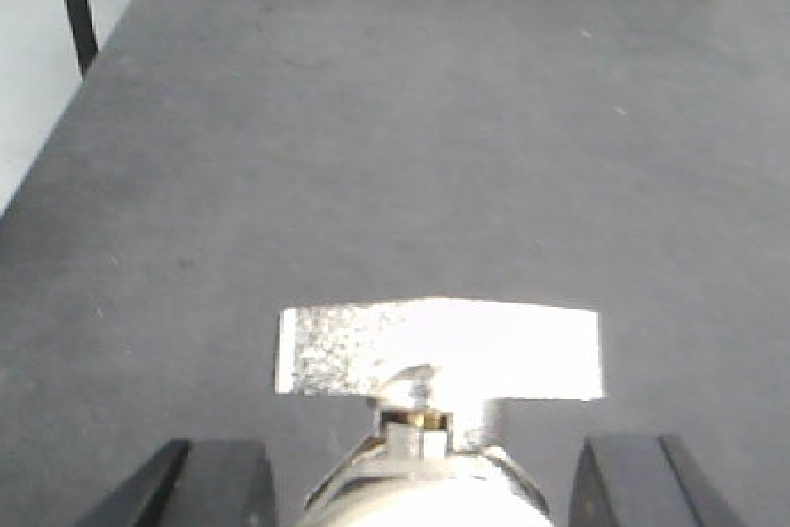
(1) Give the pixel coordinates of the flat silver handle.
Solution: (439, 352)
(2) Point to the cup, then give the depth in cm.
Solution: not visible
